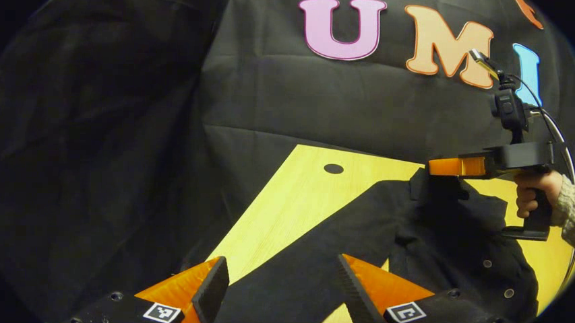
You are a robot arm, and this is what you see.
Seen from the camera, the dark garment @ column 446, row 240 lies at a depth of ten inches.
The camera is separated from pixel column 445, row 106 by twenty-one inches.
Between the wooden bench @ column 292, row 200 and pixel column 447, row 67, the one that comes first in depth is the wooden bench @ column 292, row 200.
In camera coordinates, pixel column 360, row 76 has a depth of twenty-five inches.
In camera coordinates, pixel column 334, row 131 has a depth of twenty-nine inches.
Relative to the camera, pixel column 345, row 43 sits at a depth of twenty-four inches.
